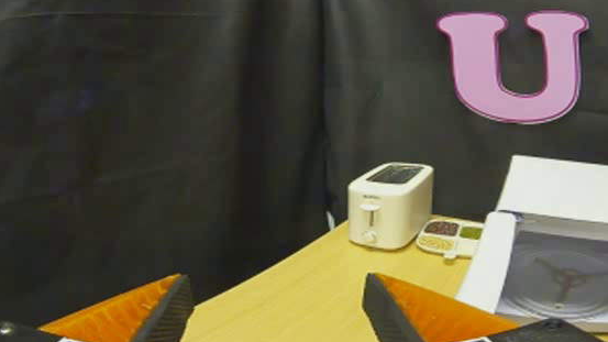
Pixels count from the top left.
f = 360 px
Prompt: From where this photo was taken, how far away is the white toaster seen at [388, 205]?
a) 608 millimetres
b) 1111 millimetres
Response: a

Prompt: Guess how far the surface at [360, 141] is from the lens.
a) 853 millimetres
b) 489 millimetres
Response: a

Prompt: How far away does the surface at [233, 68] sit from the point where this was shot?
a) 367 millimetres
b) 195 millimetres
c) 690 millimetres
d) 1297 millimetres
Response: c

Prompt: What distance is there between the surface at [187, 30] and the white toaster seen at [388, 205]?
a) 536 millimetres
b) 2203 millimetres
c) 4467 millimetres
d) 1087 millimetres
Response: a

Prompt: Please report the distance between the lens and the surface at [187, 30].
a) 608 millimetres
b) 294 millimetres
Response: a

